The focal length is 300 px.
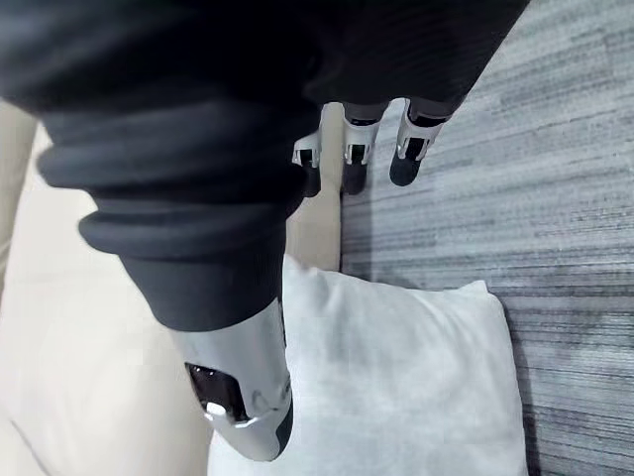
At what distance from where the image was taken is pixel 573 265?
377mm

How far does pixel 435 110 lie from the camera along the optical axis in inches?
4.45

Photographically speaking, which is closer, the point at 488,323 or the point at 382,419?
the point at 382,419

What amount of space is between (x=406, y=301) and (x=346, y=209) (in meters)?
0.29

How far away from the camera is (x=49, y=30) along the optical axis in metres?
0.03

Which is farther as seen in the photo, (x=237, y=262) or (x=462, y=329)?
(x=462, y=329)

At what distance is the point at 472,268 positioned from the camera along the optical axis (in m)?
0.44

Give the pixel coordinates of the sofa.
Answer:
[58,327]

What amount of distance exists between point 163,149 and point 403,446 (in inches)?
12.26

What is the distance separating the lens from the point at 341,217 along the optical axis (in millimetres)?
602

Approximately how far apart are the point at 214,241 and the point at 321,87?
37 mm

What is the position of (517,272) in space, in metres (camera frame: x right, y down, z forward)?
(0.285, 0.031, 0.408)

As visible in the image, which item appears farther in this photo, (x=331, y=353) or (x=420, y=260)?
(x=420, y=260)

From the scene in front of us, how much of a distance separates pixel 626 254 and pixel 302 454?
1.408 ft

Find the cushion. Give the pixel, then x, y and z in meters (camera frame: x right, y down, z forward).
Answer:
(397, 378), at (0.086, 0.125, 0.291)

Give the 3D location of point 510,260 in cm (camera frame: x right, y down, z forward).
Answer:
(28.1, 1.5, 41.6)

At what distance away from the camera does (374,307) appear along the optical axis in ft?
1.06

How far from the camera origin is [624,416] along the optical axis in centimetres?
32.0

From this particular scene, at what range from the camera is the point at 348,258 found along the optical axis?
1.871 feet

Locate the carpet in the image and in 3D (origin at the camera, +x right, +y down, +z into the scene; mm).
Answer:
(554, 198), at (331, -68, 402)
